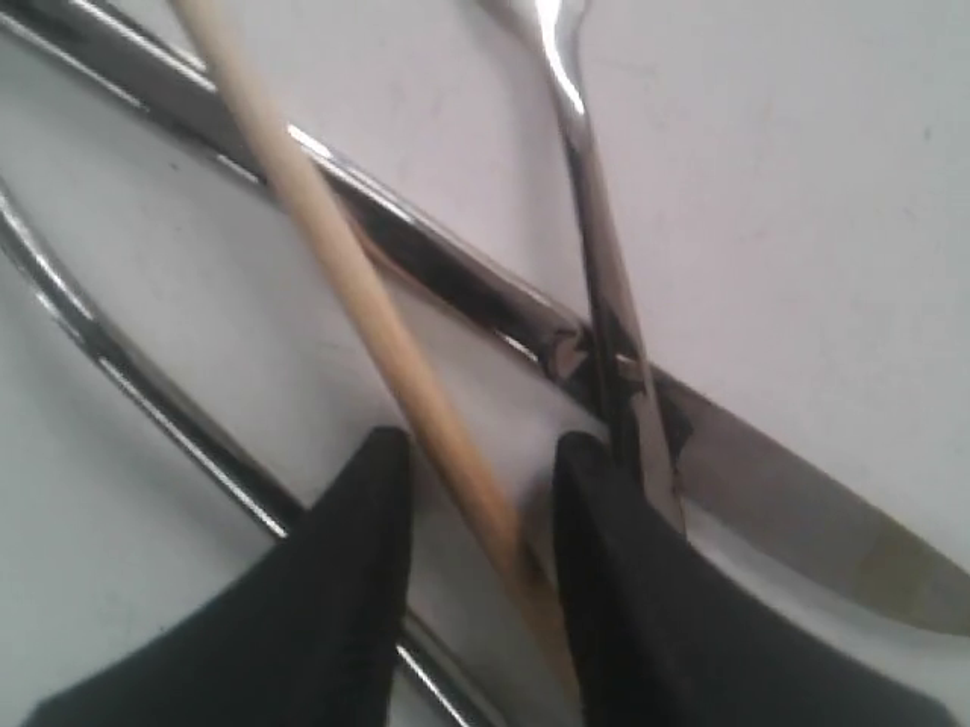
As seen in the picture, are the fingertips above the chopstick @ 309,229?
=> no
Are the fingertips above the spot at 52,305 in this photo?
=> no
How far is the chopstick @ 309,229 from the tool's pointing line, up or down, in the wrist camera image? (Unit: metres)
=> 0.047 up
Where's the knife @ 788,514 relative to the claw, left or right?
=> right
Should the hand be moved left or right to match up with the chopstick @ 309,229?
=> left
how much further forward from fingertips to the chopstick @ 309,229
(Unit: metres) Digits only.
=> 0.011
